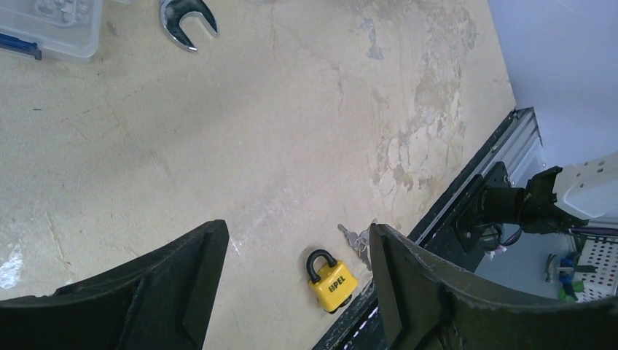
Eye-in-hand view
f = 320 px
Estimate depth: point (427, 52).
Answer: 48.9 cm
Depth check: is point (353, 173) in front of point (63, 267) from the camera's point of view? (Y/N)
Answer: N
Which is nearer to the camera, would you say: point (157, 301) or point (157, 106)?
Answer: point (157, 301)
